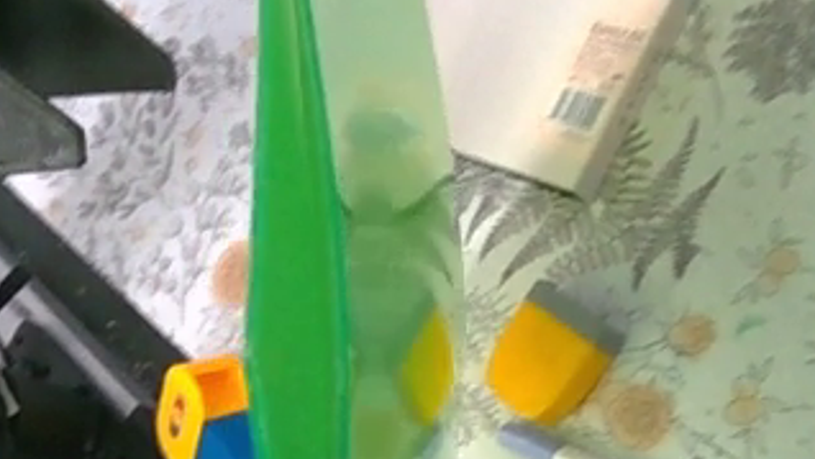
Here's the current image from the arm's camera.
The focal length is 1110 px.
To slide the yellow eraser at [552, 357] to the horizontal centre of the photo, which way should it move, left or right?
Left
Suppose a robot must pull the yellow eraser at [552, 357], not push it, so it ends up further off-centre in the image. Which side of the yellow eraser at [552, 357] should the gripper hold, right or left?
Right
